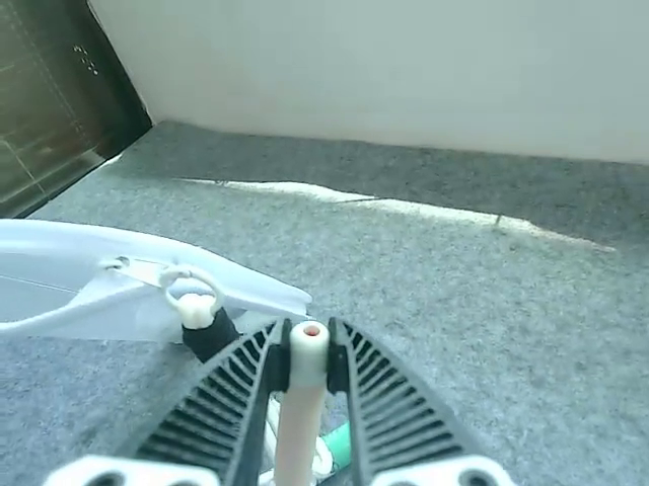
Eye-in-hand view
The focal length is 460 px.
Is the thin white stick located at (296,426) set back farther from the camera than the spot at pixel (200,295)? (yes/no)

No

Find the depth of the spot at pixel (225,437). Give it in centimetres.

8.6 centimetres

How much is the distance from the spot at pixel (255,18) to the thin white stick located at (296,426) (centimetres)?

47.7 centimetres

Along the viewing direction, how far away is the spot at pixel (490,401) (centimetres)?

27.1 centimetres

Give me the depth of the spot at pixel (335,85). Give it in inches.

19.9 inches

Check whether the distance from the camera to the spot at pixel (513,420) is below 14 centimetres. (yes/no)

No

